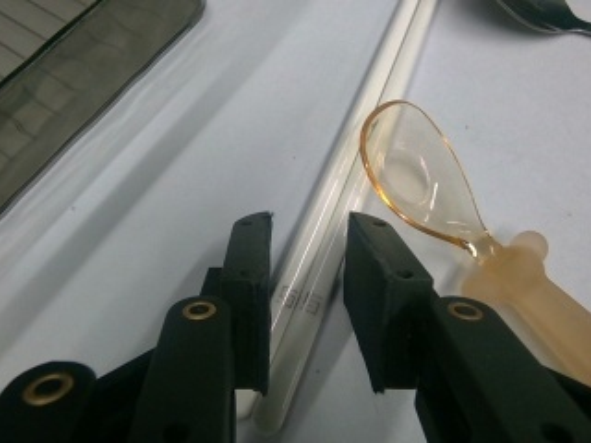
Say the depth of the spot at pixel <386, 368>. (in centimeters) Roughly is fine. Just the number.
7
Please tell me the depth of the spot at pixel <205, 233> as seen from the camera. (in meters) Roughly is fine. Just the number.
0.12
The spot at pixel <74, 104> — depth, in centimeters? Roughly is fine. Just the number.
12
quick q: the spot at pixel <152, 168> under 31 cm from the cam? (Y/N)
Y
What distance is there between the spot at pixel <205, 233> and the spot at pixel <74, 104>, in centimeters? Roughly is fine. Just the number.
6
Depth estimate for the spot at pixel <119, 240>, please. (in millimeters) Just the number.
117
